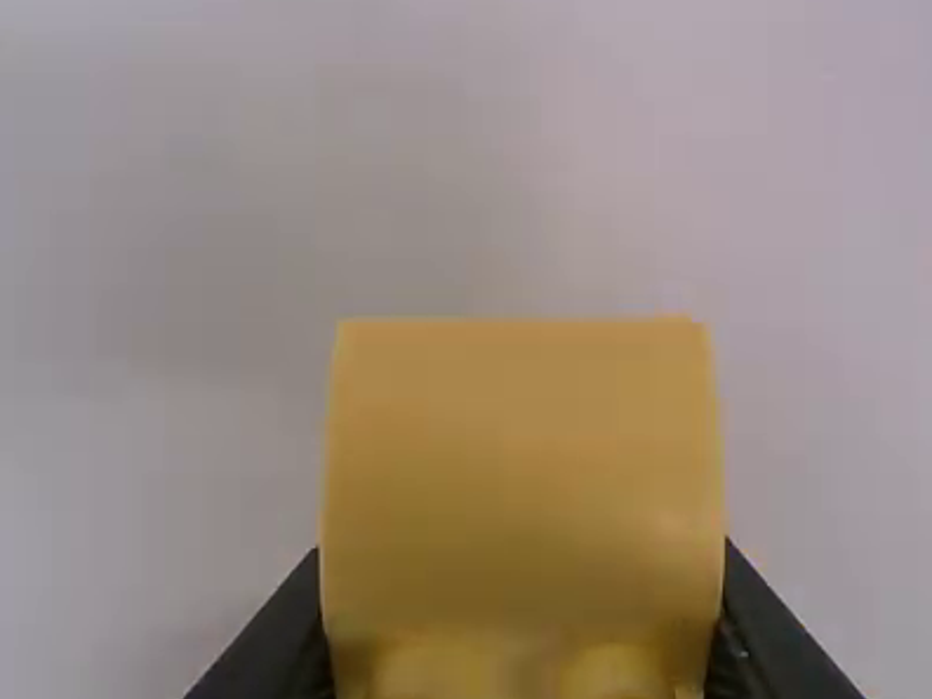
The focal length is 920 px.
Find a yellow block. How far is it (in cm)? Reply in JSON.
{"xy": [521, 528], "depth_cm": 7.5}
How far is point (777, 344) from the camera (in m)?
0.155
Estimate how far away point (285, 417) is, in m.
0.150
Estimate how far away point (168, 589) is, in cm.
15.4
